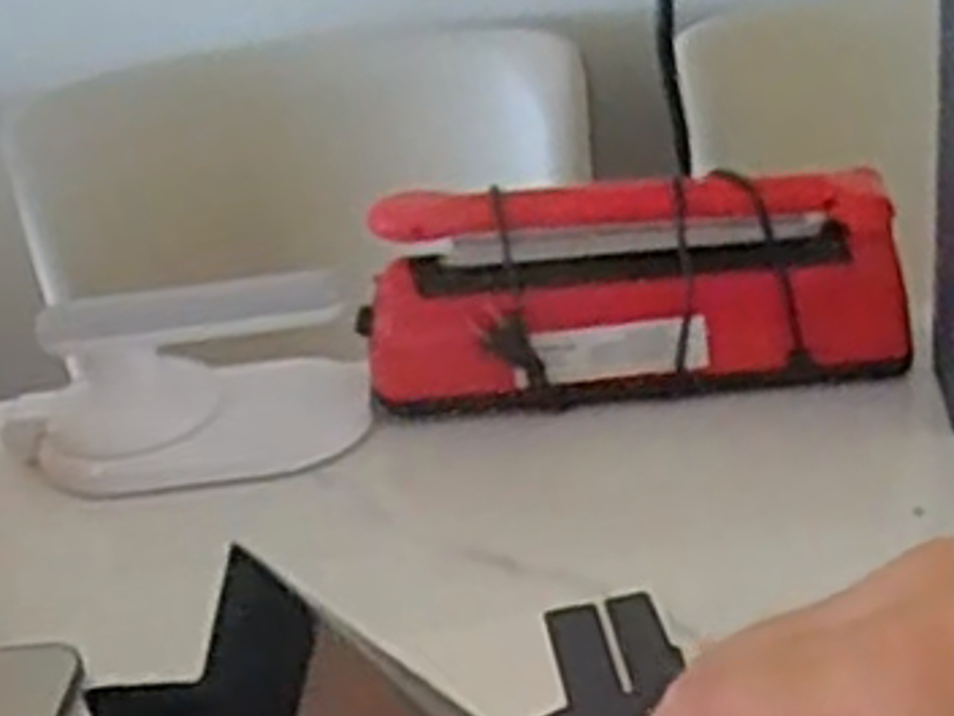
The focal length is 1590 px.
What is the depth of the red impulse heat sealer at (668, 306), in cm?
90.0
